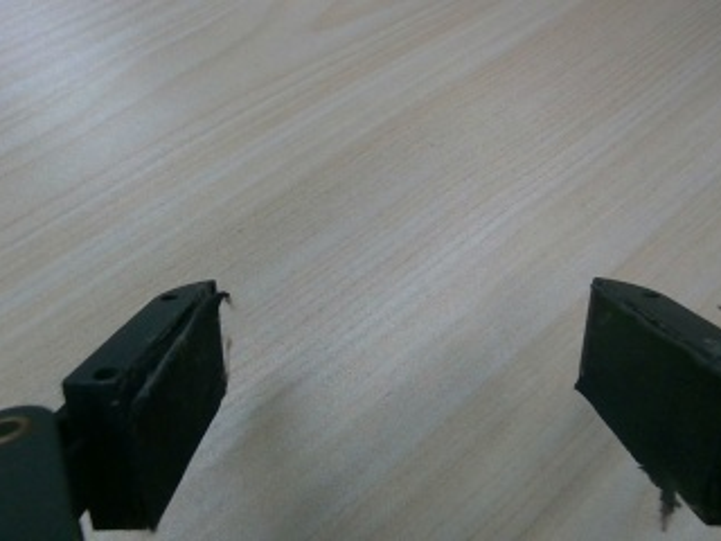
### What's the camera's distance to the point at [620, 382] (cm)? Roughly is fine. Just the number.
8

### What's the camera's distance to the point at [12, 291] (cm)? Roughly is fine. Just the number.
13

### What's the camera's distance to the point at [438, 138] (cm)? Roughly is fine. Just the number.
15

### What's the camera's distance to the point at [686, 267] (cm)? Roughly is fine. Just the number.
13

